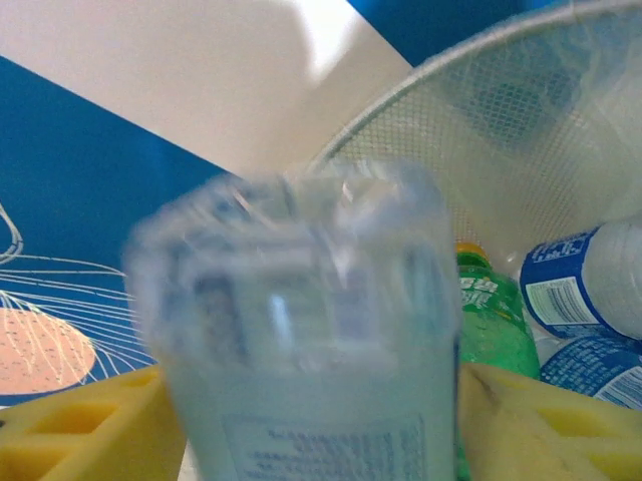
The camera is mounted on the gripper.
Query: If air were blown at the white printed label at (556, 300) from the outside inward toward the photo's middle, which way would the white printed label at (556, 300) be pushed, left or right?
Result: left
Query: Would pulling the blue label at (596, 366) to the right bring it closer to the centre of the photo?
Result: no
Query: From the camera's view, does the blue label at (596, 366) add to the count of things on the gripper's left side?
Result: no
Query: Suppose a camera move to centre the green bottle at (496, 338) is too small. Which side of centre will the green bottle at (496, 338) still be on, right or left?
Result: right
